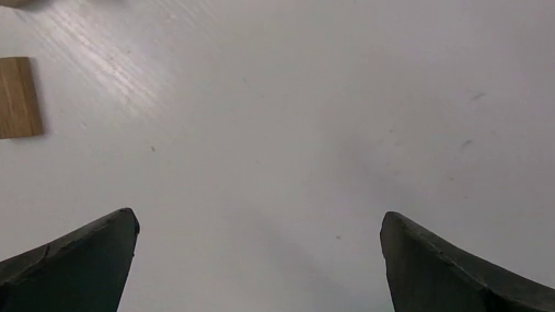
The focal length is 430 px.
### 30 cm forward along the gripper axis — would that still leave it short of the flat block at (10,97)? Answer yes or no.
No.

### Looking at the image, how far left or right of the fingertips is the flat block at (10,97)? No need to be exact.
Left by 8 in.

